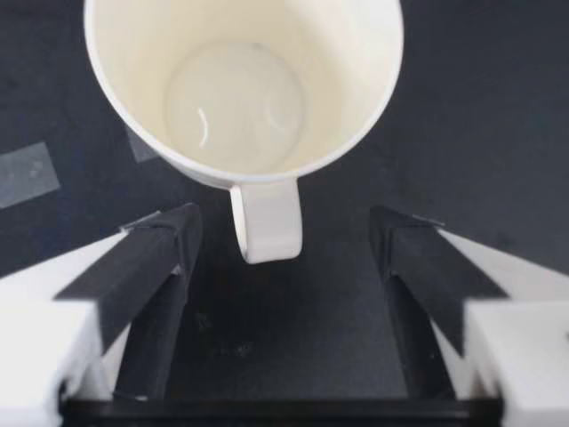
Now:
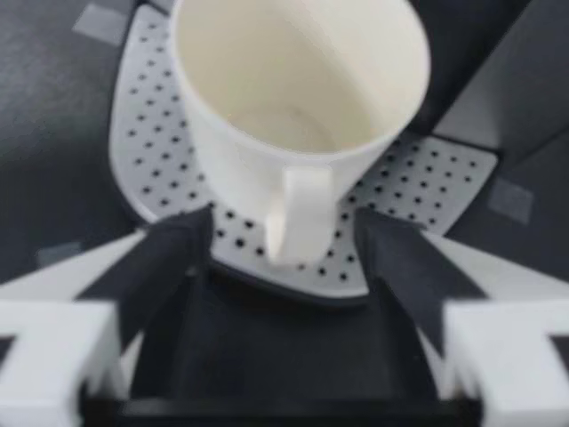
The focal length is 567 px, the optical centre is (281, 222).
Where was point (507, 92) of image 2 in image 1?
out of view
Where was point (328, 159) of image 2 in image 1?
moved
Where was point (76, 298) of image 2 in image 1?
on the gripper
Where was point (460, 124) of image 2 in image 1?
out of view
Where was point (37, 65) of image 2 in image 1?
out of view
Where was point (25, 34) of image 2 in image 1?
out of view
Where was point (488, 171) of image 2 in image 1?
out of view
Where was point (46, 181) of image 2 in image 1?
out of view
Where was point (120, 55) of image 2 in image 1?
out of view
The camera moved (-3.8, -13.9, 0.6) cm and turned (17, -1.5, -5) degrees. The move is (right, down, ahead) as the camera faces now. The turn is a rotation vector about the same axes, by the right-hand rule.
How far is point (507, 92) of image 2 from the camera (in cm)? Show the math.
In image 1: out of view, so can't triangulate
Depth: about 22.5 cm
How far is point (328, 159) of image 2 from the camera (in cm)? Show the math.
In image 1: it moved, so can't triangulate
Depth: about 16.1 cm
